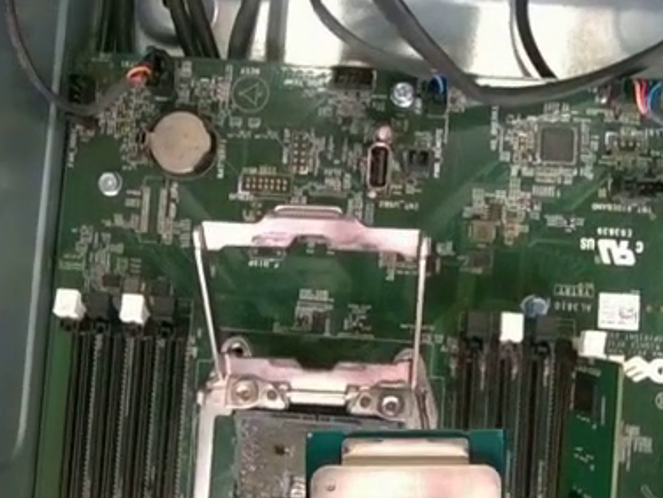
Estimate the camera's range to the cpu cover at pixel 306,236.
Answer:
Approximately 0.226 metres
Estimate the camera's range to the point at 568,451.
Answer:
Approximately 0.209 metres
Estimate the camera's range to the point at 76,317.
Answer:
Approximately 0.218 metres
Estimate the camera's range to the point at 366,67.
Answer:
Approximately 0.230 metres
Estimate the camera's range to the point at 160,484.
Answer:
Approximately 0.224 metres
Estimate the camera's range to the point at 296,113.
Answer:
Approximately 0.232 metres
